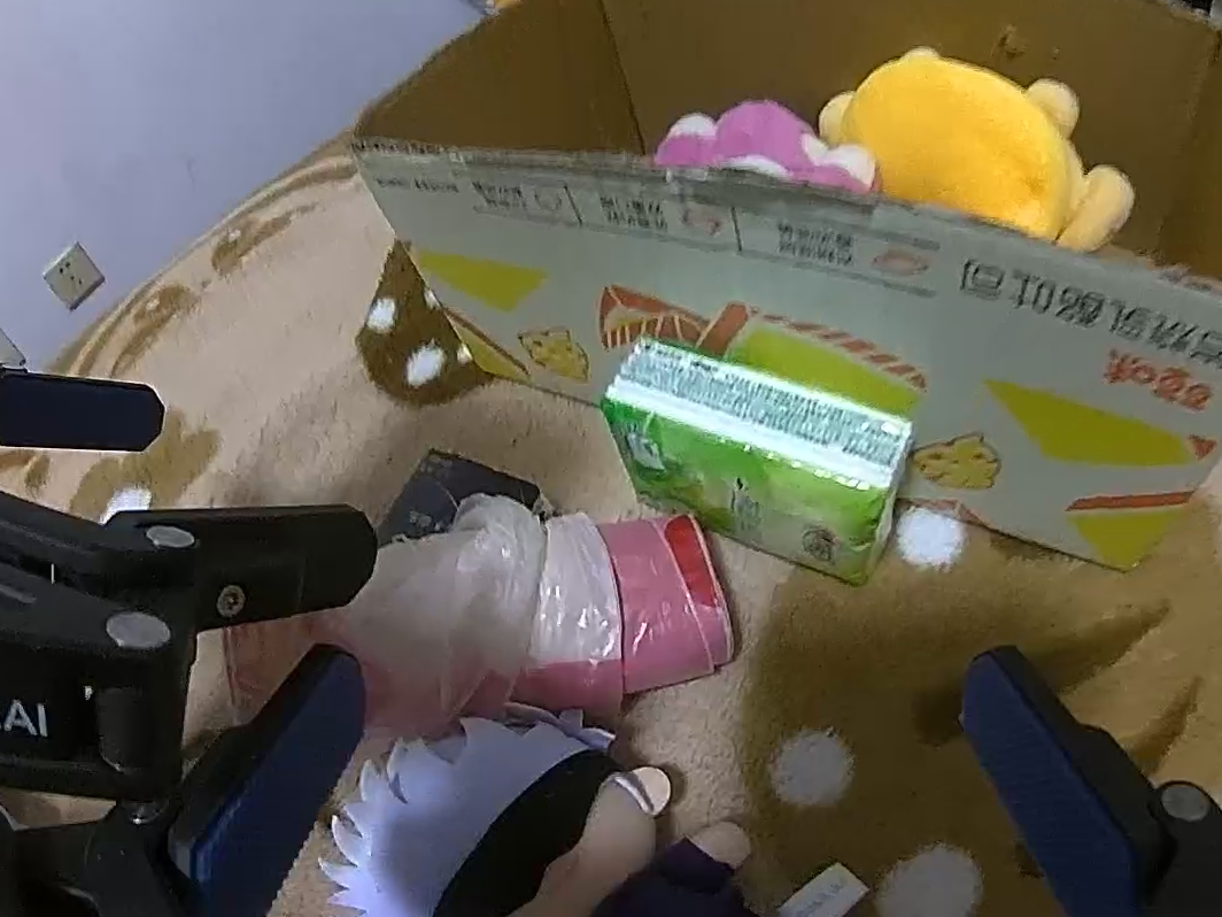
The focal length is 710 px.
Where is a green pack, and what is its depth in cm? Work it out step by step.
Pixel: (791, 469)
Endpoints: (602, 408), (892, 505)
Size in pixels = sqrt((892 - 602)^2 + (505 - 408)^2) = 306 px
Real size: about 7.4 cm
Depth = focal length * real size / size in pixels = 710 * 7.4 / 306 = 17.2 cm
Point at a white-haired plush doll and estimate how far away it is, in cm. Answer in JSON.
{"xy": [497, 848], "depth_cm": 13.0}
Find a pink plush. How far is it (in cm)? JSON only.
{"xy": [766, 137], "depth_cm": 22.8}
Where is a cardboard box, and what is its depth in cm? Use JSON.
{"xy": [1072, 392], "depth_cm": 13.2}
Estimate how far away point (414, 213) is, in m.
0.191
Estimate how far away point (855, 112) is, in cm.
22.3
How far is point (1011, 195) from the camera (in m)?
0.190
